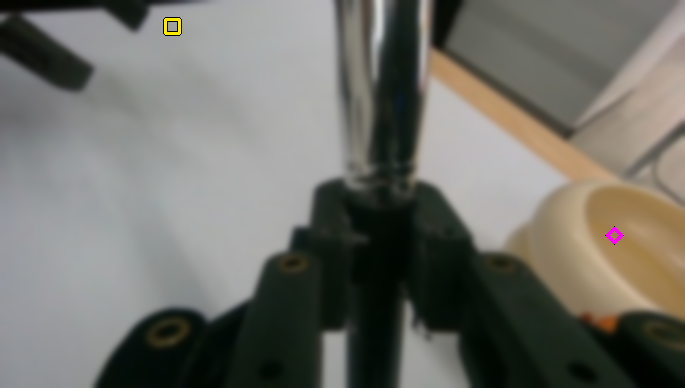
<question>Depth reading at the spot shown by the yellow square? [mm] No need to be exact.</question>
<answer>around 389 millimeters</answer>
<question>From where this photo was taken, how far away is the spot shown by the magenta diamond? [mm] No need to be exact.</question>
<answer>around 193 millimeters</answer>
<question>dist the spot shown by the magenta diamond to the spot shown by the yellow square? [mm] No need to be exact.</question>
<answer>around 445 millimeters</answer>
